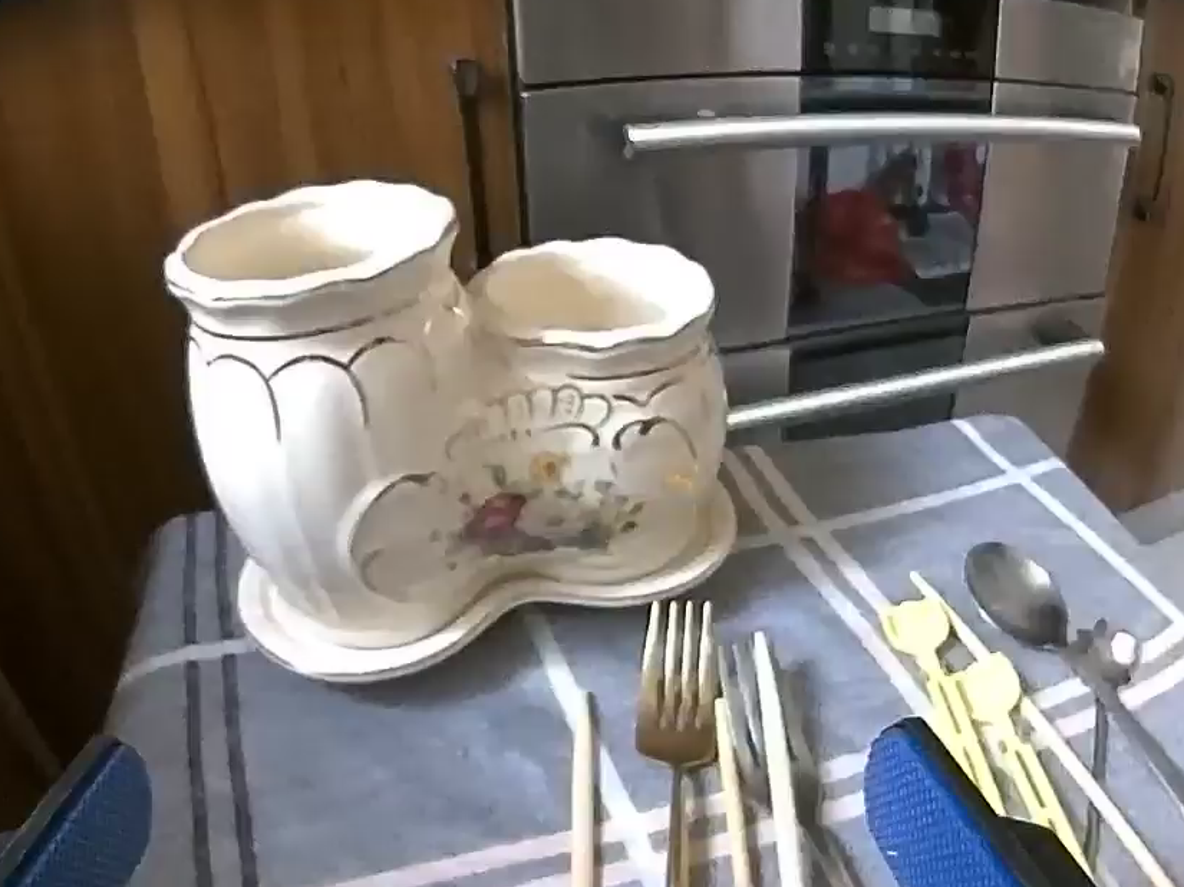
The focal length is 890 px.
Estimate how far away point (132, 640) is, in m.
0.334
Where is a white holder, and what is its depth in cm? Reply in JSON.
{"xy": [449, 419], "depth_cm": 24.9}
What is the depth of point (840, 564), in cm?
33.9
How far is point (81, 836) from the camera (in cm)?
8.7
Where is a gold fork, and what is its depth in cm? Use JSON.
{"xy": [675, 836], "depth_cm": 24.8}
